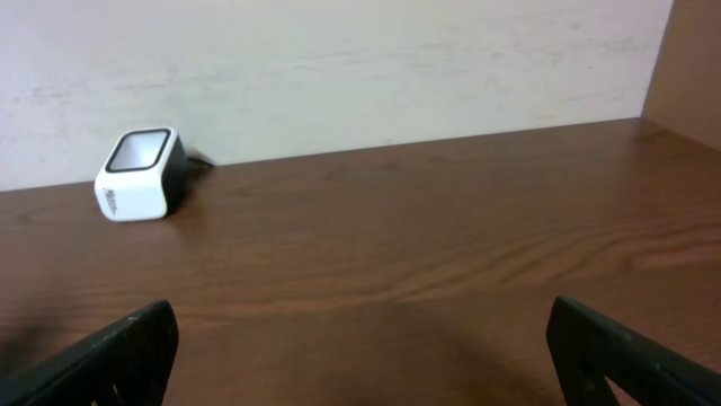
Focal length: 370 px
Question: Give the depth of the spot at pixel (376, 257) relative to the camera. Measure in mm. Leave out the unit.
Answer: 367

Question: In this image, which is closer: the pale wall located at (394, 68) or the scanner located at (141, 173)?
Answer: scanner

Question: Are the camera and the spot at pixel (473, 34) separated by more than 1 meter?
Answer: No.

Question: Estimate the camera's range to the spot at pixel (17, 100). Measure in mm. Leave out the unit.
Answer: 531

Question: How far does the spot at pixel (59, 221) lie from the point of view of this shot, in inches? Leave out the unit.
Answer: 19.5

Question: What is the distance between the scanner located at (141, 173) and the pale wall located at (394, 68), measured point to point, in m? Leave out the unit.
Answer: 0.372

